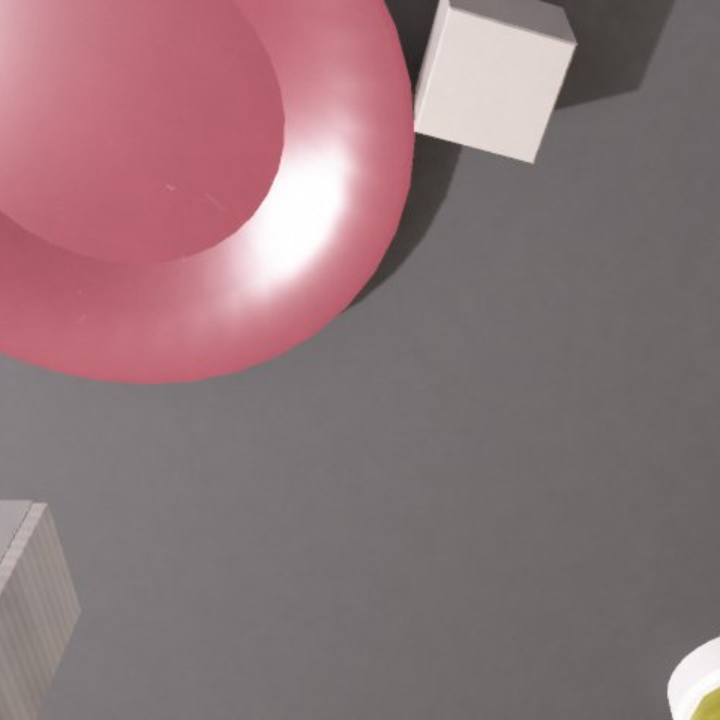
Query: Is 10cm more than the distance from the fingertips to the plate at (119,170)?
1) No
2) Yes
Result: 1
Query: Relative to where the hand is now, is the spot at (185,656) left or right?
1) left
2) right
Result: 1
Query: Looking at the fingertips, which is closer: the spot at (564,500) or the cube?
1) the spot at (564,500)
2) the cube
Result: 2
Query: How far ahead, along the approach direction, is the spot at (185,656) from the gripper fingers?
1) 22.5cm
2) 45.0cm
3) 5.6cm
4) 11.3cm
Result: 1
